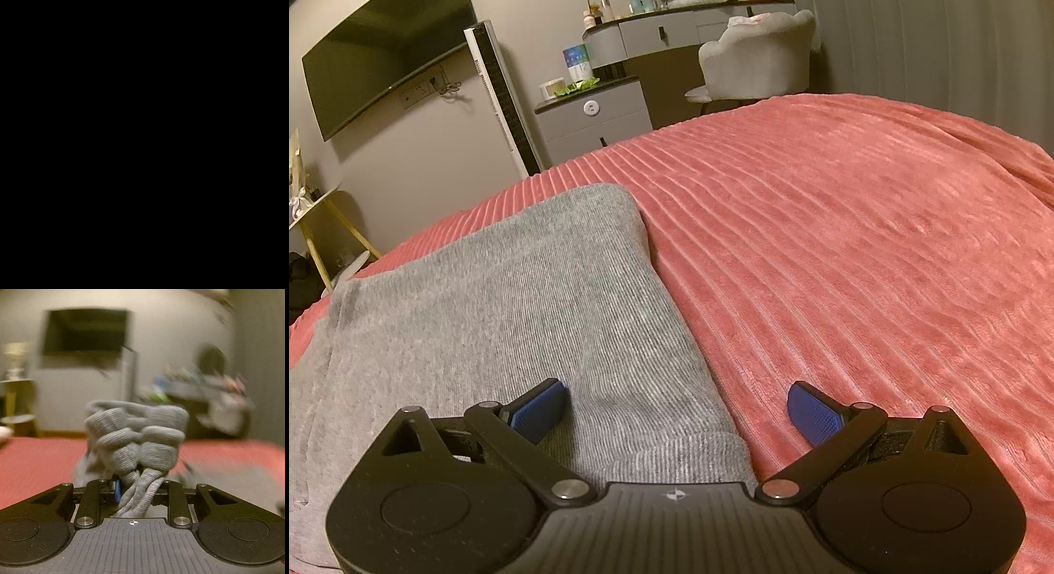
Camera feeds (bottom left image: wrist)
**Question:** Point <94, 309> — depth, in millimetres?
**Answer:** 1334 mm.

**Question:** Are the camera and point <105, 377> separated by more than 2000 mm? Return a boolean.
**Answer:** False

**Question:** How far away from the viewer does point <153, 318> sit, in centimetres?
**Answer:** 151.1 cm.

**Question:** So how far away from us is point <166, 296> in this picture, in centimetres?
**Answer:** 144.2 cm.

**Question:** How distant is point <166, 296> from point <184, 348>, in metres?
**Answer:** 0.699 m.

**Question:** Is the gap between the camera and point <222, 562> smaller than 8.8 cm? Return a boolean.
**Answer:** True

